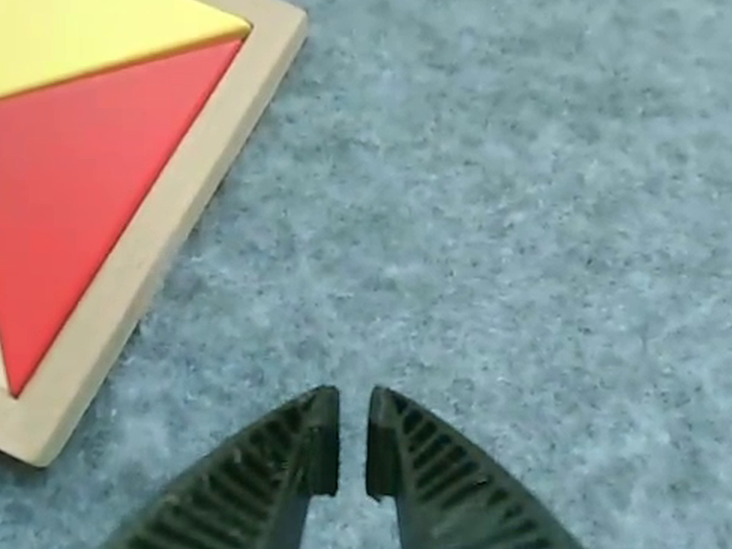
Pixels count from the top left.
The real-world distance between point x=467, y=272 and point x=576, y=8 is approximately 8.3 centimetres.
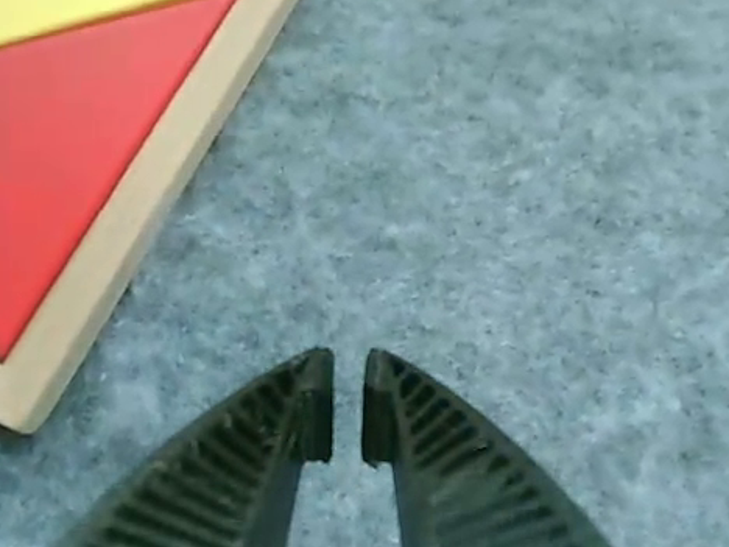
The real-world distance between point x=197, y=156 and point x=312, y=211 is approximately 2.8 centimetres.
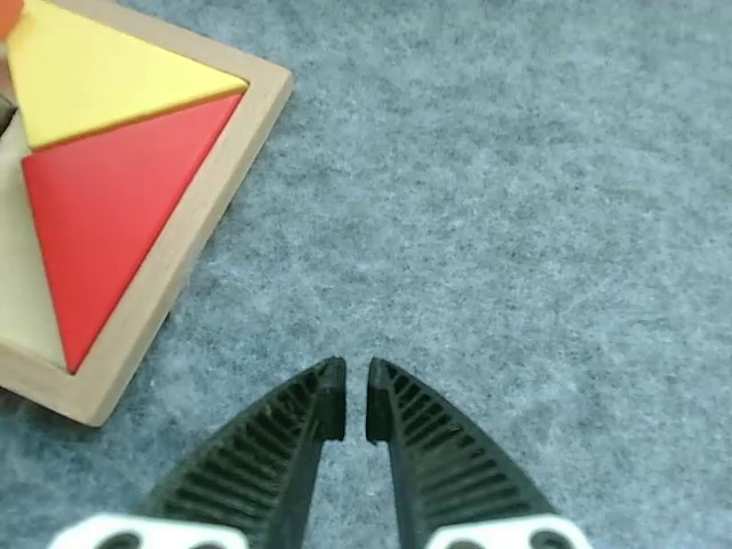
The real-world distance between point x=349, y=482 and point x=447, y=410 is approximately 5.1 centimetres.
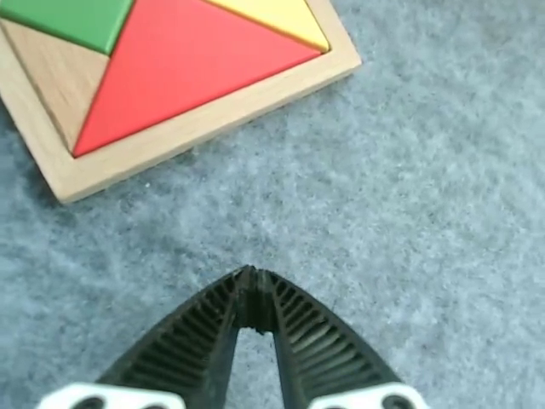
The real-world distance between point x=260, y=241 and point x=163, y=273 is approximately 3.5 centimetres.
